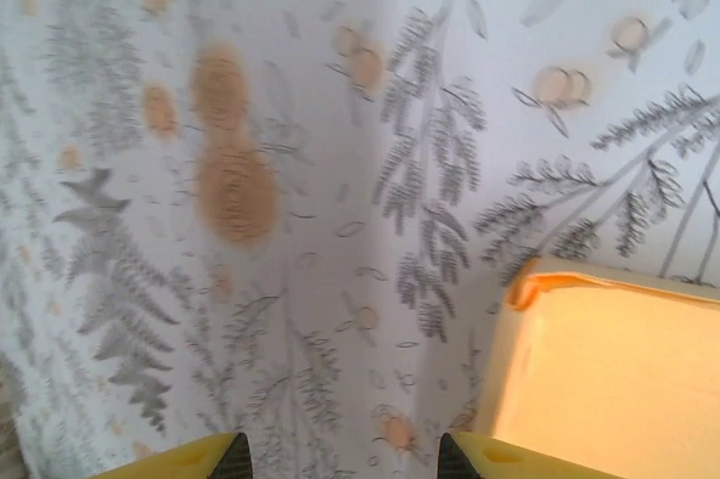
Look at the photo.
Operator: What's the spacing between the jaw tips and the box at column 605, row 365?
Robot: Something like 94 mm.
